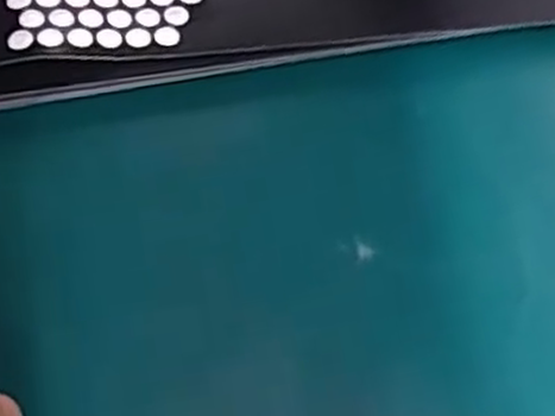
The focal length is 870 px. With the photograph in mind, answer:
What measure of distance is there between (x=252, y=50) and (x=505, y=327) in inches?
5.74

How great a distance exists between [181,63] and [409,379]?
0.496ft

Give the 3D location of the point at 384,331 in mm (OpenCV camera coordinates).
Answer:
(39, 45, 323)

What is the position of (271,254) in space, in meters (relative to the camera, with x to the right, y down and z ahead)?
(-0.002, 0.018, 0.332)

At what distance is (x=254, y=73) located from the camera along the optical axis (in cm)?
35.7

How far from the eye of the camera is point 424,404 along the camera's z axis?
319mm

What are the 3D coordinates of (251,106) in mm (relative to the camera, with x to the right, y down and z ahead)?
(-11, -41, 353)

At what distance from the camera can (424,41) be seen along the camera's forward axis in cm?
36.8

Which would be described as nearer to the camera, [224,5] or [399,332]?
[399,332]

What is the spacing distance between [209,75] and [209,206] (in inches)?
2.15

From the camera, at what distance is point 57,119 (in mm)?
340

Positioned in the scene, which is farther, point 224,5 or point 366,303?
point 224,5

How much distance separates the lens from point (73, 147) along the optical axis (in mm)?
339

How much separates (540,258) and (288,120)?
0.110 metres

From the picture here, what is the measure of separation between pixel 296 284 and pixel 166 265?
50 mm

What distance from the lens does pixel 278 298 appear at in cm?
32.8

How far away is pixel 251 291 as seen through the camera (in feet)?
1.083

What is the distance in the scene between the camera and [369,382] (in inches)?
12.61

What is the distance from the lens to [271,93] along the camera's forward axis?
0.356m
